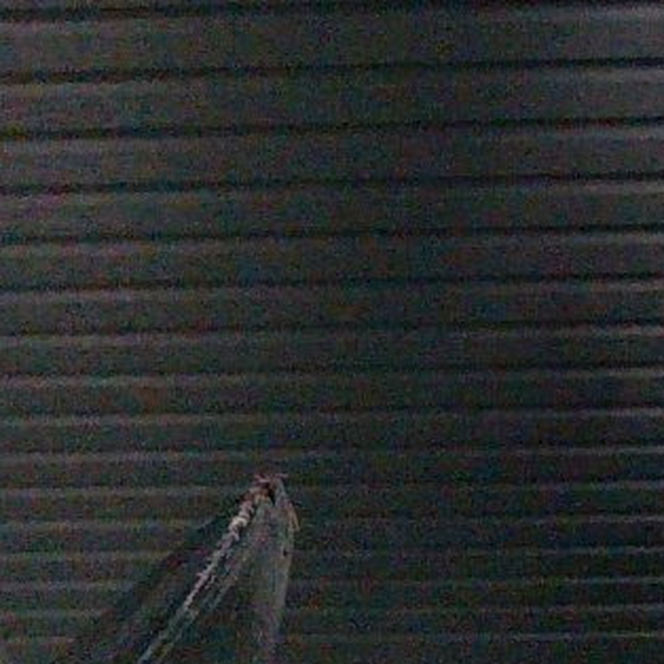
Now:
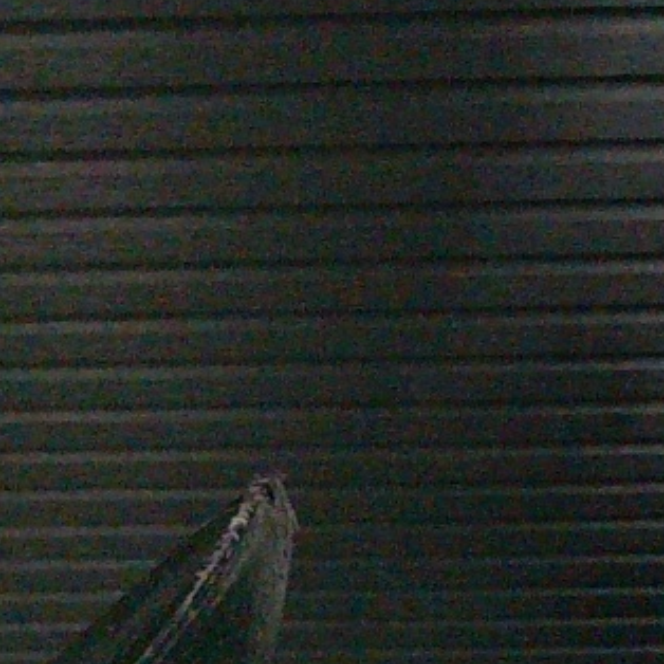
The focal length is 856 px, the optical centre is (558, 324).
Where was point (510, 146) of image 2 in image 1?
[505, 127]
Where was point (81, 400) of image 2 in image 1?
[104, 368]
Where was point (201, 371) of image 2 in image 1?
[217, 340]
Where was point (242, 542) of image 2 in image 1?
on the gripper
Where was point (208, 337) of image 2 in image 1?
[223, 308]
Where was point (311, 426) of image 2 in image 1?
[321, 392]
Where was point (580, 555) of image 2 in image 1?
[575, 516]
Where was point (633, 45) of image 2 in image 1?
[619, 31]
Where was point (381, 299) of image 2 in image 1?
[386, 271]
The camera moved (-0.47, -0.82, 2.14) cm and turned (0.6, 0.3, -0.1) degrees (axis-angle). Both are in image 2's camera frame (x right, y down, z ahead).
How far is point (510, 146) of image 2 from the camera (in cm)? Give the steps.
Match in image 1: (505, 127)
Lens distortion: small
Without the rotation = (505, 127) rotated by (-0.6, -0.3, 0.1) degrees = (501, 136)
Parallax in y = 136 - 146 = -10 px
Pixels from centre = 136 - 324 = -188 px
Depth = (focal length * move down - pixels from centre * move ahead) / parallax = (856 * (-0.82) - (-188) * 2.14) / (-10) = (-701.92 - (-402.32)) / (-10) = -299.6 / (-10) = 30.0 cm
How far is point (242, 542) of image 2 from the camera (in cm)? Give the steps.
Match in image 1: it moves with the camera, so can't triangulate
Depth by eye ≈ 8.6 cm
